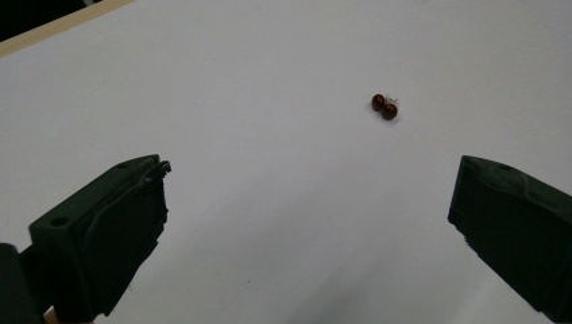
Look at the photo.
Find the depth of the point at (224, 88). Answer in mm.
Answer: 251 millimeters
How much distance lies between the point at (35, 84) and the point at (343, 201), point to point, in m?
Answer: 0.317 meters
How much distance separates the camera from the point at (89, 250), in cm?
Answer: 6.0 centimeters
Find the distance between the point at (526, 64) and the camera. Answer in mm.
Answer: 230 millimeters
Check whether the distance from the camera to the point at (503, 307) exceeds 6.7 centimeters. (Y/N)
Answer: Y
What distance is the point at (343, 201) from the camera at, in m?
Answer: 0.178 meters
